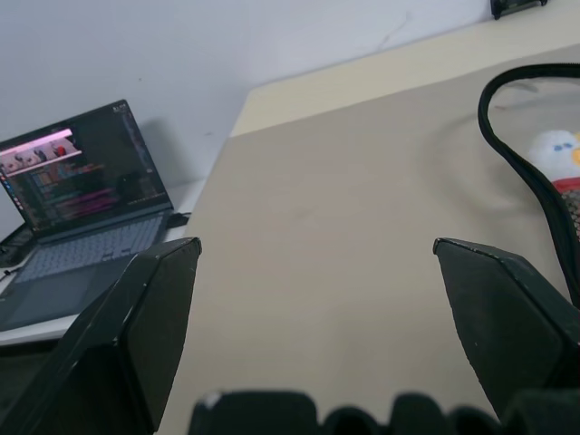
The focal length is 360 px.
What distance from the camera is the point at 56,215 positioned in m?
0.802

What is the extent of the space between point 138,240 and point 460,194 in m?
0.589

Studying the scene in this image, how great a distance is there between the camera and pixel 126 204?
2.544 feet

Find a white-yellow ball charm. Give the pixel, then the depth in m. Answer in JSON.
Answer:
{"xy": [558, 154], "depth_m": 0.256}

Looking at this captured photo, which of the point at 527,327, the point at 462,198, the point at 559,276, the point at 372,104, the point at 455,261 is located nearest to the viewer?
the point at 527,327

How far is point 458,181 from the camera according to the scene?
10.82 inches

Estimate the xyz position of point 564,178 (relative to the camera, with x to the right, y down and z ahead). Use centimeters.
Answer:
(18.2, -2.8, 23.5)

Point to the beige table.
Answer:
[345, 217]

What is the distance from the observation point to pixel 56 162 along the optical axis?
0.738 meters

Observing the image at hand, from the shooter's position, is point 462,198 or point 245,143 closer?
point 462,198

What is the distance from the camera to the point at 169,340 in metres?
0.076

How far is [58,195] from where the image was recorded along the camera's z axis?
2.547 ft

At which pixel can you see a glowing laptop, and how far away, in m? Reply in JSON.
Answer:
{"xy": [76, 195], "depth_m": 0.772}

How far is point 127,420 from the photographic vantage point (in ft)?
0.208

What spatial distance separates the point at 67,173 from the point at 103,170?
82 millimetres

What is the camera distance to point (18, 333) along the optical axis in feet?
1.908

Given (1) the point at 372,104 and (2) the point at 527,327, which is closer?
(2) the point at 527,327

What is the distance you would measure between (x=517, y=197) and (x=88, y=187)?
2.566 feet

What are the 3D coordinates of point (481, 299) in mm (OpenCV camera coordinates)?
(43, 18, 79)

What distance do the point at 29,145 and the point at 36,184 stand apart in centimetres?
8.8
